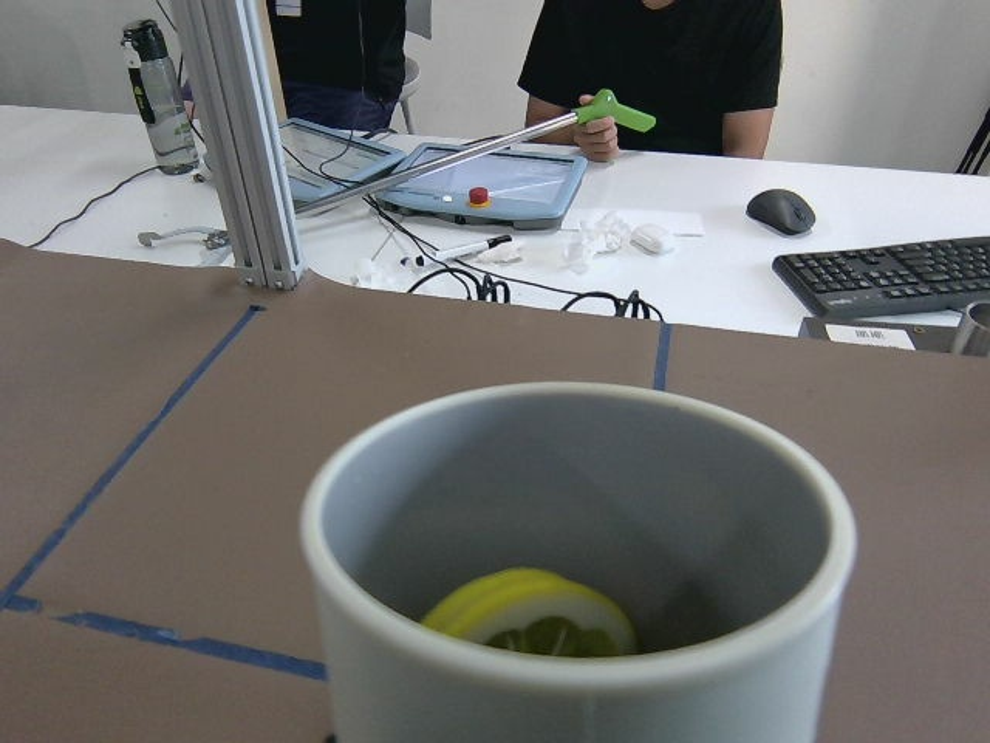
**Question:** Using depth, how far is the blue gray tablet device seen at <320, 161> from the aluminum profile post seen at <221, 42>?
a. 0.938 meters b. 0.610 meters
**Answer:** b

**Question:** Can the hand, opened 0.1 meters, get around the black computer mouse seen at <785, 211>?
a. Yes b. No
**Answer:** a

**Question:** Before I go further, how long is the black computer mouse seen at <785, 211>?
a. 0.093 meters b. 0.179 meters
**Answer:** a

